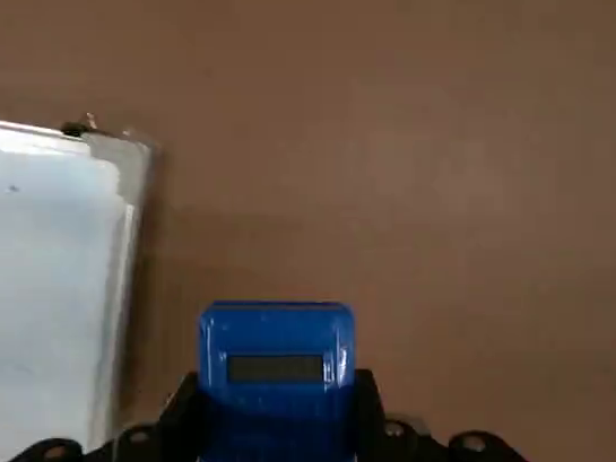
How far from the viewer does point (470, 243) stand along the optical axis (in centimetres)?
34.2

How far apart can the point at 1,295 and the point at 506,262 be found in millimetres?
388

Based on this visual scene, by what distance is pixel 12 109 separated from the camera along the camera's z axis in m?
0.320

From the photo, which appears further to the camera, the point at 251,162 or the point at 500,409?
the point at 500,409

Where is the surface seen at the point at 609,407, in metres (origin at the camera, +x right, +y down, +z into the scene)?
(0.248, 0.145, 0.357)

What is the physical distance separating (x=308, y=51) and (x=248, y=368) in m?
0.260

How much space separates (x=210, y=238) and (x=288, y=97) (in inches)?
4.79

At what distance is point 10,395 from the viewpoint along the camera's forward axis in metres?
0.332

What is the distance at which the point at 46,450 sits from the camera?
0.100m

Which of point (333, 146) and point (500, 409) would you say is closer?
point (333, 146)

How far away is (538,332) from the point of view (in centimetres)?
35.0

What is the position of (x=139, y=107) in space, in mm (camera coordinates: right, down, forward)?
(-125, -92, 324)

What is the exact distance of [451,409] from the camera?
0.352m

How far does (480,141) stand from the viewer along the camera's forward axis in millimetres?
336

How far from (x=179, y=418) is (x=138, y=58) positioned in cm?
28.5

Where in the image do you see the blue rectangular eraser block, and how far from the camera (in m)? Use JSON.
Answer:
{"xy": [275, 384], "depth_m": 0.135}

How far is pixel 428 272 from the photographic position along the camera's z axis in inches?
13.48
